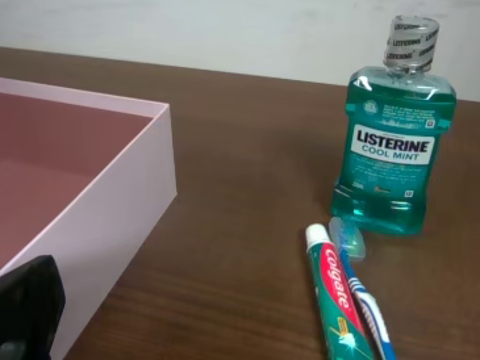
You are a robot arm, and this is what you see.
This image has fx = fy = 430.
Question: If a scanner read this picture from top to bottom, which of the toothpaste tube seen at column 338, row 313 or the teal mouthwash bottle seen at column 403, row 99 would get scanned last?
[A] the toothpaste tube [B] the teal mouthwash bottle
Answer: [A] the toothpaste tube

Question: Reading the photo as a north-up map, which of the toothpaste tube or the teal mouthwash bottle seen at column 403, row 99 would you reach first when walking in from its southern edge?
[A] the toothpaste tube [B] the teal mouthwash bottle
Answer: [A] the toothpaste tube

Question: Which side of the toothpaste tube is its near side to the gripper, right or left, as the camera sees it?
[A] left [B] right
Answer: [A] left

